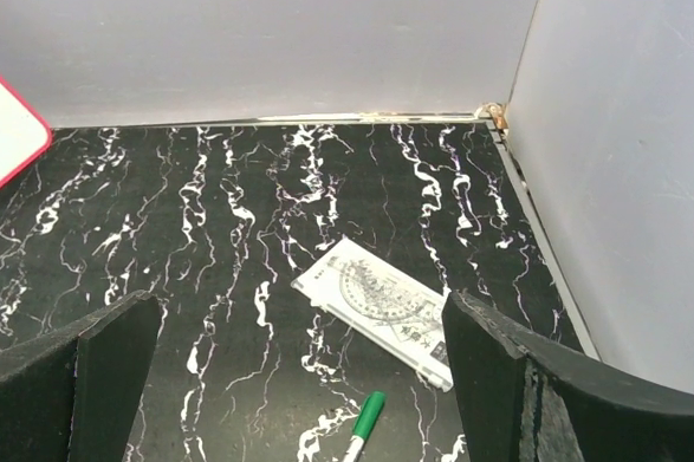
How far is the fingertip position from the marker near (374, 402)?
1: 11.3 inches
2: 15.9 inches
Answer:
1
